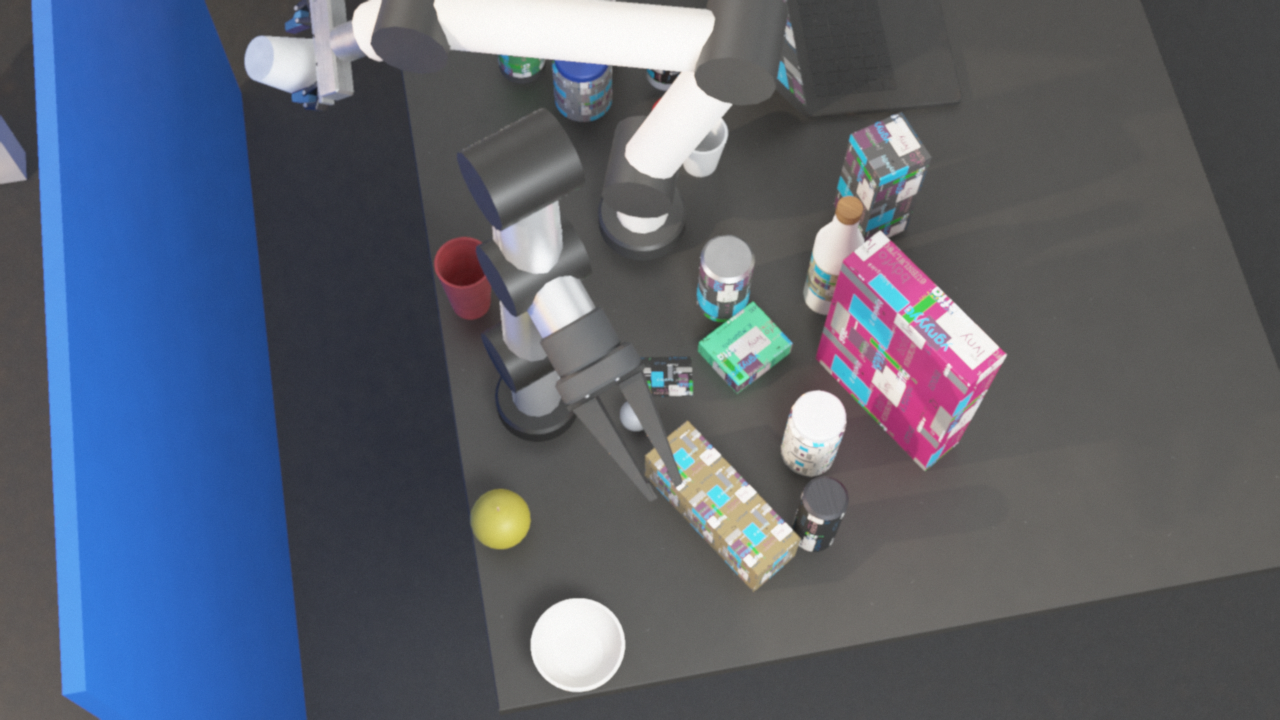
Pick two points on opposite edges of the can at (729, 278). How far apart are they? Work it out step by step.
Real size ≈ 6.2 cm
Endpoints: (699, 275), (750, 281)
Apparent size = √((750 - 699)² + (281 - 275)²) = 51 px
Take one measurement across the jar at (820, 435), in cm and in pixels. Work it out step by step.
Real size ≈ 6.5 cm
Endpoints: (787, 424), (839, 442)
Apparent size = √((839 - 787)² + (442 - 424)²) = 55 px
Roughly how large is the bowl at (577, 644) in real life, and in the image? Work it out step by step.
Real size ≈ 10.6 cm
Endpoints: (577, 599), (577, 691)
Apparent size = 691 - 599 = 92 px
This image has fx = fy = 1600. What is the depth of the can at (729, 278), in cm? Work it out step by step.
Distance = focal length × real size / apparent size = 1600 × 6.2 / 51 = 194.5 cm
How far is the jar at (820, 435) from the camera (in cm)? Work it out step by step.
Distance = focal length × real size / apparent size = 1600 × 6.5 / 55 = 189.1 cm
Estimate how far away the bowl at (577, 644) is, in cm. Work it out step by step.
Distance = focal length × real size / apparent size = 1600 × 10.6 / 92 = 184.3 cm
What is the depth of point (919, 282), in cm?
176.8
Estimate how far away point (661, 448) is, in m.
1.570
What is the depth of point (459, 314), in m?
2.042
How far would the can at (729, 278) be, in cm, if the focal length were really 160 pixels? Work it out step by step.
Distance = focal length × real size / apparent size = 160 × 6.2 / 51 = 19.5 cm
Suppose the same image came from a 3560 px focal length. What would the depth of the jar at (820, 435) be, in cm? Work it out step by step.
Distance = focal length × real size / apparent size = 3560 × 6.5 / 55 = 420.7 cm
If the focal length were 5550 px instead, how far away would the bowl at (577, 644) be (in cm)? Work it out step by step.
Distance = focal length × real size / apparent size = 5550 × 10.6 / 92 = 639.5 cm
